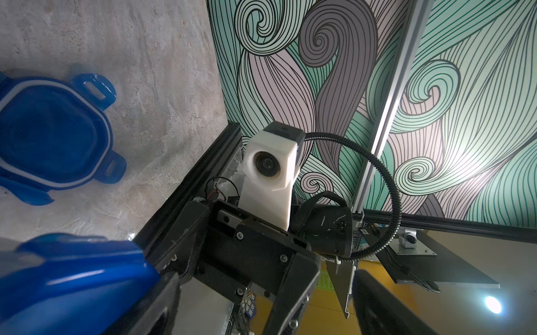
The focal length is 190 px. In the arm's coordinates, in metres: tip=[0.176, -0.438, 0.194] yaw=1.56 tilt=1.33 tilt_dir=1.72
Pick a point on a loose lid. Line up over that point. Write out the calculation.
Loose lid: at (49, 133)
Spot straight below the gripper: (16, 224)
Error right in the image ≈ 0.032 m
Error up in the image ≈ 0.058 m
Image right, in the arm's axes = (cos(yaw), sin(yaw)) = (cos(1.56), sin(1.56)) = (0.011, 1.000)
Image up, in the arm's axes = (-sin(yaw), cos(yaw)) = (-1.000, 0.011)
Move = error right · image right + error up · image up = 0.032 · (0.011, 1.000) + 0.058 · (-1.000, 0.011) = (-0.058, 0.033) m
Target = tip + move = (0.176, -0.438) + (-0.058, 0.033) = (0.118, -0.405) m
Length of the move = √((-0.058)² + 0.033²) = 0.067 m
Lined up to begin with (within 0.02 m)? 0.067 ≥ 0.02, so no
